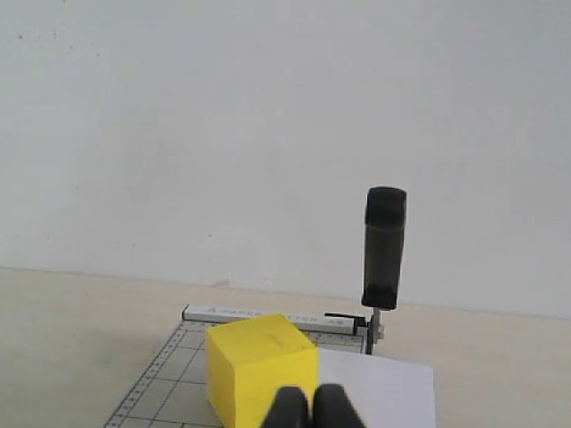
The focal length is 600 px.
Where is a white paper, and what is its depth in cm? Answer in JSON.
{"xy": [389, 393], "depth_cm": 46.8}
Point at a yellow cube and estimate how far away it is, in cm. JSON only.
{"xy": [259, 354], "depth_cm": 40.1}
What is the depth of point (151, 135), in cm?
68.3
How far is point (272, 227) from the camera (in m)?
0.700
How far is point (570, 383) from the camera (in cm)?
55.8
